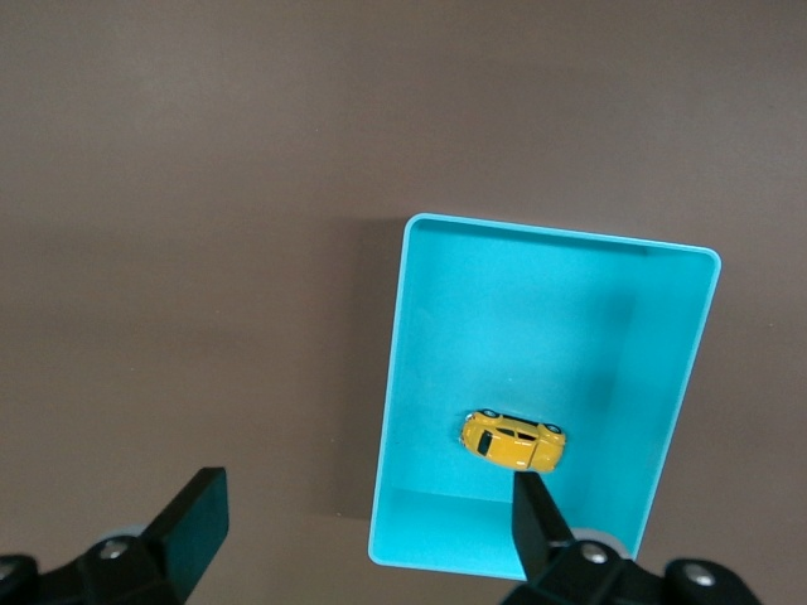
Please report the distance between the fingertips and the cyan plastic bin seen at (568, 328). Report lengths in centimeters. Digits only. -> 37.0
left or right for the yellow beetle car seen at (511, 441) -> right
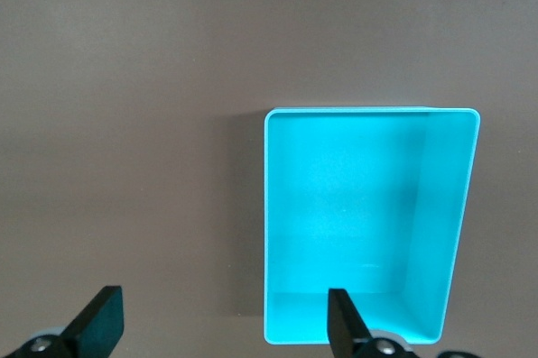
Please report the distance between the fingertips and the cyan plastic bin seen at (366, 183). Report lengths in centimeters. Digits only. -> 39.9
